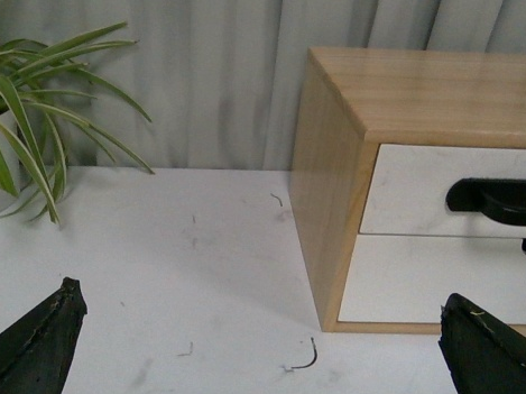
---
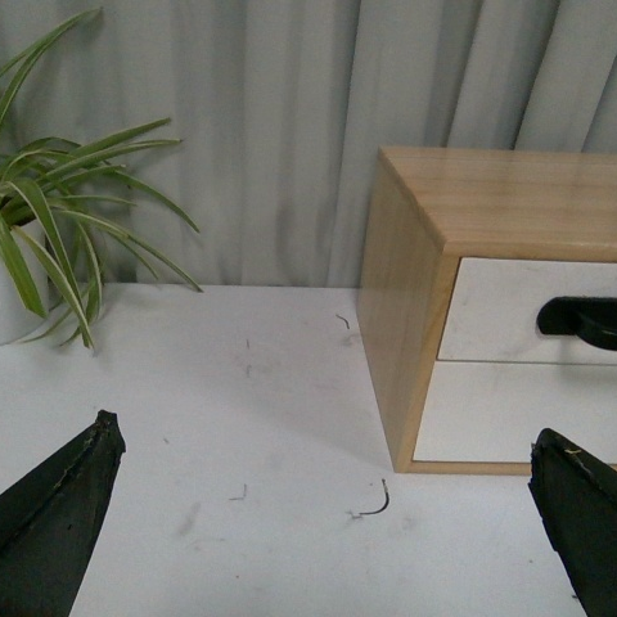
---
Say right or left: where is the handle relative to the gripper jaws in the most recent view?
right

